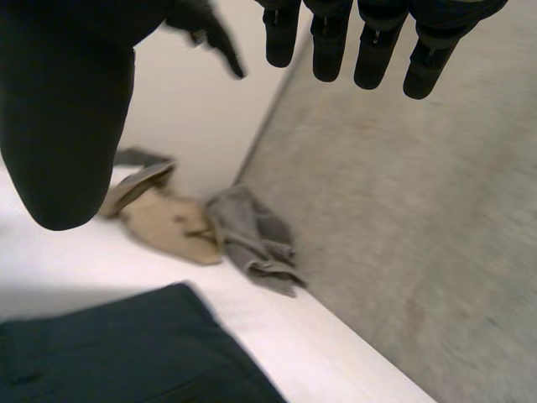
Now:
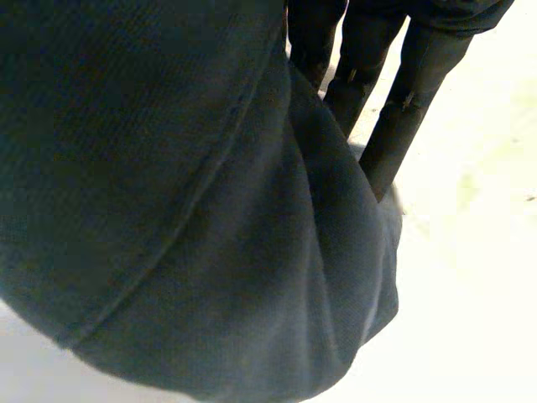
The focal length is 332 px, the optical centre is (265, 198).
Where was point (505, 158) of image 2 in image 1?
[433, 281]
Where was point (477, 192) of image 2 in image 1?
[422, 315]
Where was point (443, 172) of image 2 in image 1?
[390, 300]
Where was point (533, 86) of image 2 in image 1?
[433, 218]
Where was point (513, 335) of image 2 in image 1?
out of view
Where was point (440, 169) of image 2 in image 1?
[386, 297]
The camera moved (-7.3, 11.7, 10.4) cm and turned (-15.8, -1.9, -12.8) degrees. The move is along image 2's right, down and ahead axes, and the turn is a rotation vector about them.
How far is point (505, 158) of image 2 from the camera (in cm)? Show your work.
In image 1: (433, 281)
Lens distortion: small
Without the rotation = (433, 281) rotated by (15.8, 1.9, 12.8) degrees = (427, 224)
Disparity in x = 427 - 505 = -78 px
Pixels from centre = 427 - 265 = 162 px
Depth = (focal length * move right - pixels from centre * move ahead) / disparity = (332 * (-7.3) - 162 * 10.4) / (-78) = (-2423.6 - 1684.8) / (-78) = -4108.4 / (-78) = 52.7 cm
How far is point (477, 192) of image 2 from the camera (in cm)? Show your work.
In image 1: (422, 315)
Lens distortion: small
Without the rotation = (422, 315) rotated by (15.8, 1.9, 12.8) degrees = (406, 251)
Disparity in x = 406 - 477 = -71 px
Pixels from centre = 406 - 265 = 141 px
Depth = (focal length * move right - pixels from centre * move ahead) / disparity = (332 * (-7.3) - 141 * 10.4) / (-71) = (-2423.6 - 1466.4) / (-71) = -3890 / (-71) = 54.8 cm
